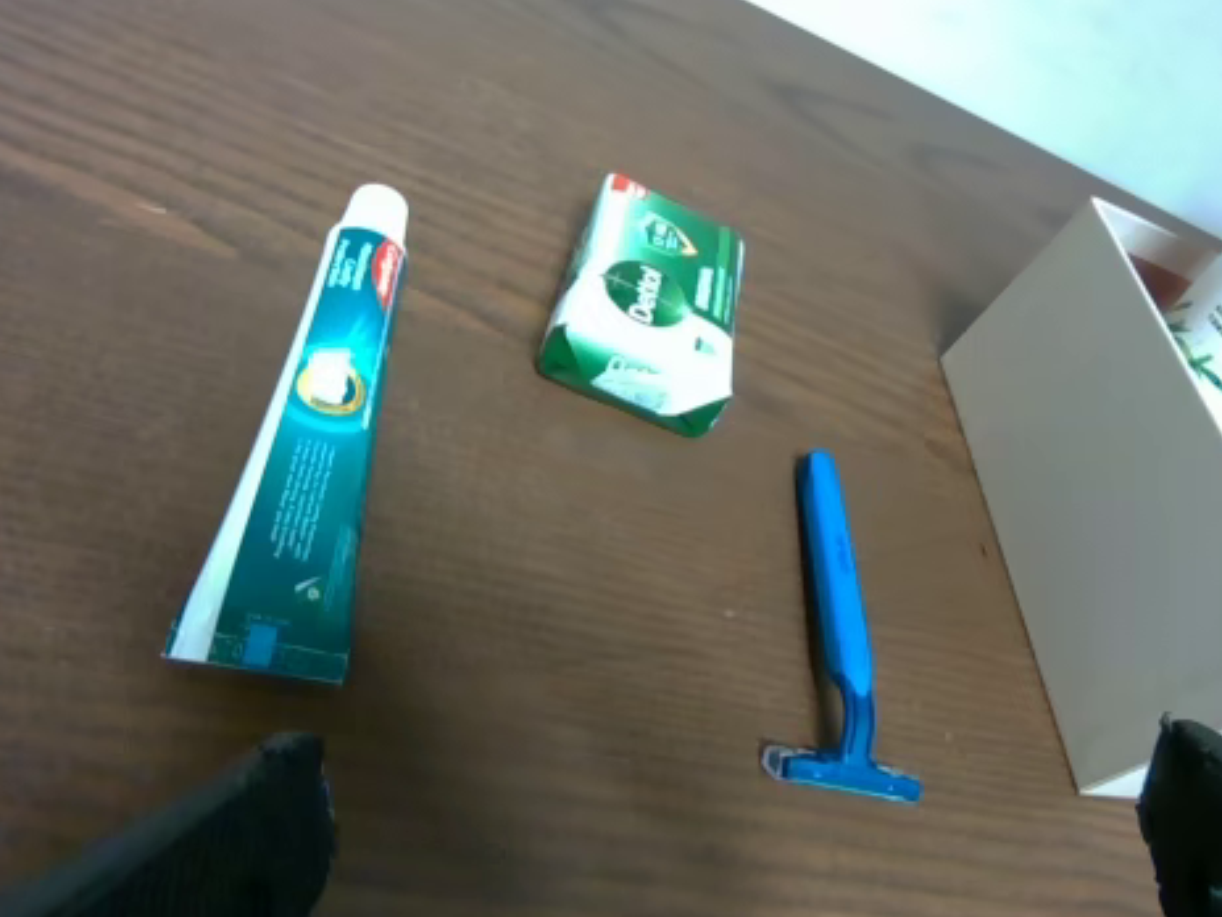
Reading the picture downward from its upper edge, which comes last, the green soap packet at x=641, y=335 or the razor at x=838, y=770?
Answer:
The razor
If a horizontal line swept up the image from its bottom edge, which would it touch first, the green soap packet at x=641, y=335 or the razor at x=838, y=770?
Answer:
The razor
If the razor at x=838, y=770 is dragged toward the green soap packet at x=641, y=335, which side of the razor at x=838, y=770 trails, right or left?
Answer:
Right
If this camera image were flipped horizontally once, which side of the razor at x=838, y=770 would the green soap packet at x=641, y=335 be on: right or left?
Answer:
Right
